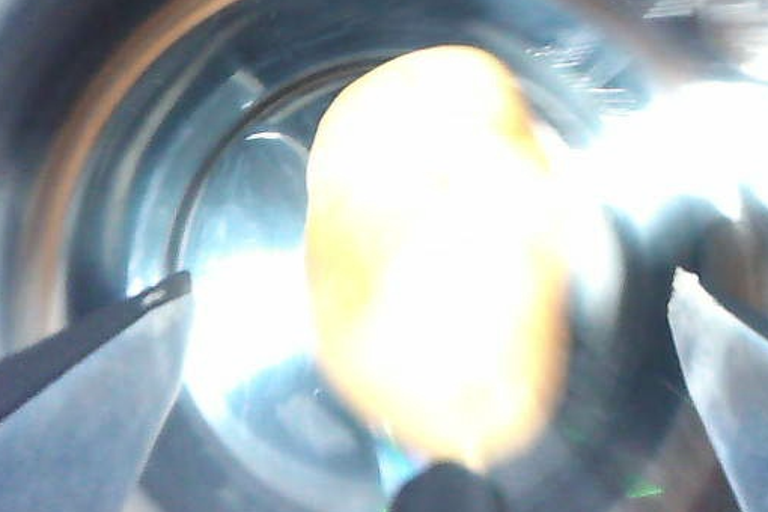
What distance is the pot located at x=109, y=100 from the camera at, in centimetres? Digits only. 17.9
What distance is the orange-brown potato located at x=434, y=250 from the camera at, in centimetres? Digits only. 13.6
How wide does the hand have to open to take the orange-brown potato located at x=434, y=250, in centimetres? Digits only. 5.7
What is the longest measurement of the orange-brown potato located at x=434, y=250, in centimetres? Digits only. 8.7
